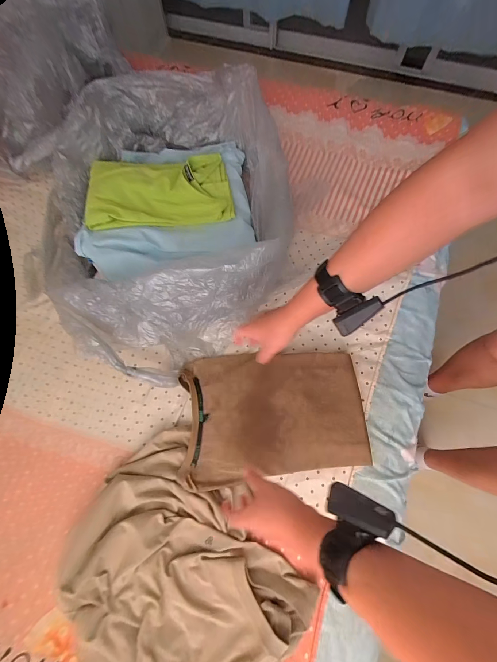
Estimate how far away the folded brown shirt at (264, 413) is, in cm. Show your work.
Edge pixels: (186, 452), (371, 453)
True size: about 38.3 cm
Size in pixels = sqrt((371 - 186)^2 + (453 - 452)^2) = 185 px
Focal length: about 280 px
Depth = focal length * true size / size in pixels = 280 * 38.3 / 185 = 58.0 cm
